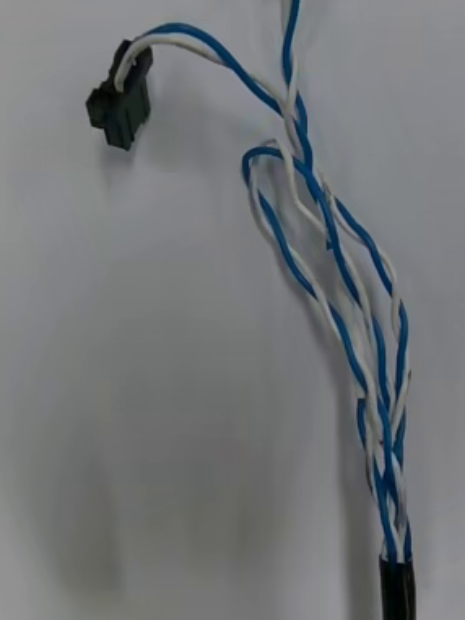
**Question:** the depth at the surface at [173, 23]?
a. 4 in
b. 2 in
**Answer:** a. 4 in

**Question:** distance from the surface at [338, 365] to the surface at [173, 23]? Roughly is fine.
**Answer:** 2 in.

**Question:** What's the distance to the surface at [163, 119] from the camera position?
a. 1 in
b. 2 in
c. 4 in
d. 7 in
**Answer:** c. 4 in

**Question:** Quick one: depth of the surface at [399, 236]?
a. 6 in
b. 9 in
c. 4 in
d. 3 in
**Answer:** c. 4 in

**Question:** Let me know the depth of the surface at [285, 83]. Roughly is fine.
**Answer:** 4 in.

